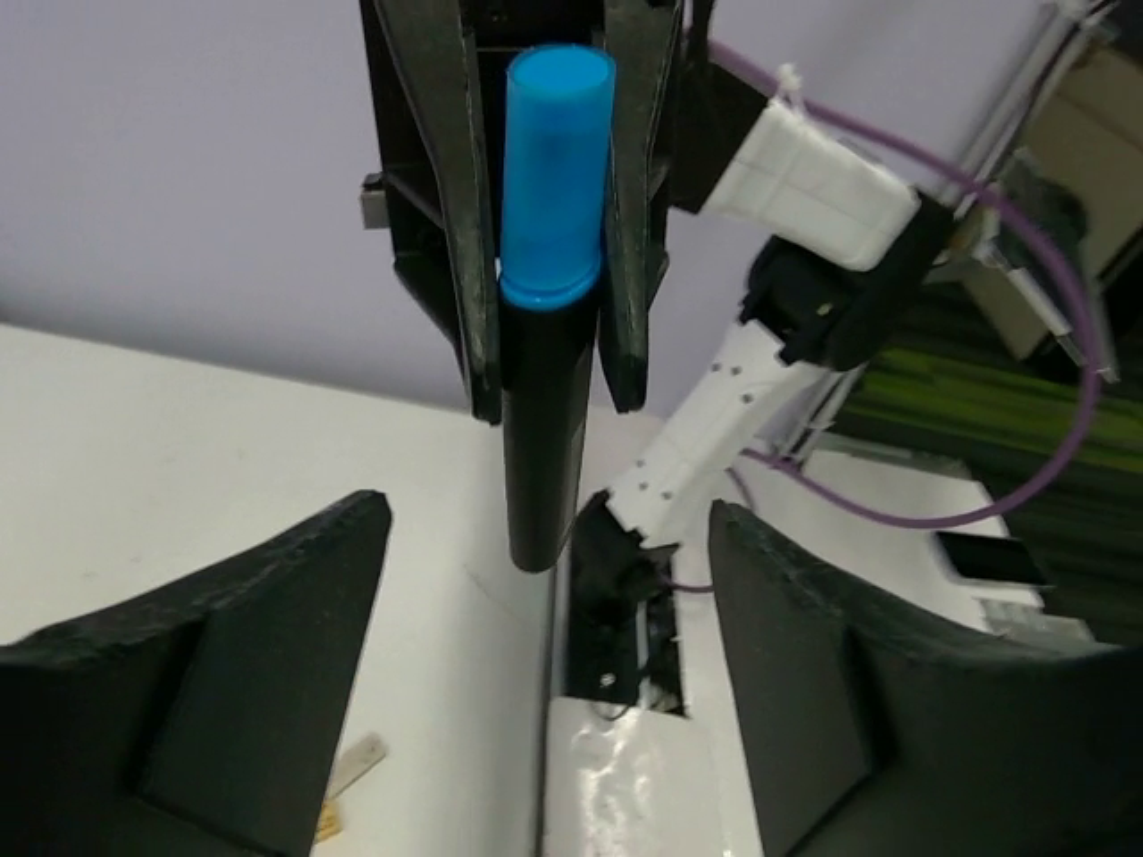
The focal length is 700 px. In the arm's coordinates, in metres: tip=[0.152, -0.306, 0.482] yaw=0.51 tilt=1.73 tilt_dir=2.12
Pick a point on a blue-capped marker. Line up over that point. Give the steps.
Blue-capped marker: at (561, 84)
Where the gripper would land: (543, 513)
Offset right in the picture ≈ -0.013 m (measured parallel to the ground, though from here the point appears right of the landing spot)
Offset up in the picture ≈ 0.005 m
Picture right, in the arm's axes = (cos(yaw), sin(yaw)) = (cos(0.51), sin(0.51)) = (0.873, 0.488)
Picture up, in the arm's axes = (-sin(yaw), cos(yaw)) = (-0.488, 0.873)
Move = offset right × picture right + offset up × picture up = -0.013 × (0.873, 0.488) + 0.005 × (-0.488, 0.873) = (-0.014, -0.002) m
Target = tip + move = (0.152, -0.306) + (-0.014, -0.002) = (0.138, -0.308) m
Distance to move = √((-0.014)² + (-0.002)²) = 0.014 m
Already lined up (within 0.02 m)? 0.014 < 0.02, so yes
